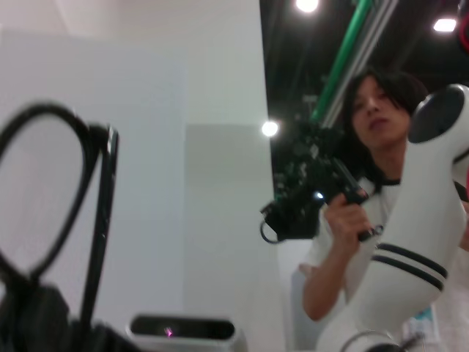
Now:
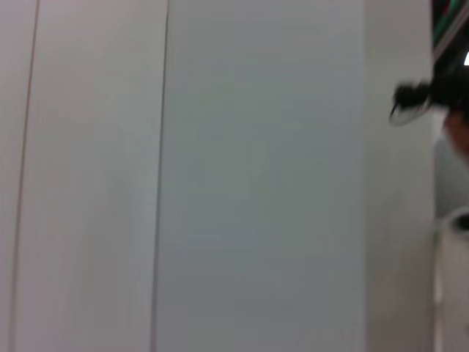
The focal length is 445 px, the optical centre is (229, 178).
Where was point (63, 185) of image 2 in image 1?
out of view
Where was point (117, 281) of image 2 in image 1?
out of view
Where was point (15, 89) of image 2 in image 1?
out of view
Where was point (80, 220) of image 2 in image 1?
out of view
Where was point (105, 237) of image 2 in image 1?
out of view
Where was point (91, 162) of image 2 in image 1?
out of view
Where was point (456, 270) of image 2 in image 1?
out of view
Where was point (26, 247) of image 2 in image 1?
out of view
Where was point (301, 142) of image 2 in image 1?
[115, 272]
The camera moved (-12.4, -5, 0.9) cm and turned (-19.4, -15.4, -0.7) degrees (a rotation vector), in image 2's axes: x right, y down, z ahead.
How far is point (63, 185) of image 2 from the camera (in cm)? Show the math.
Match in image 1: out of view, so can't triangulate
Depth by eye: about 55.9 cm
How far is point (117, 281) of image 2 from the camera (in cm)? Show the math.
Match in image 1: out of view, so can't triangulate
Depth by eye: about 70.8 cm
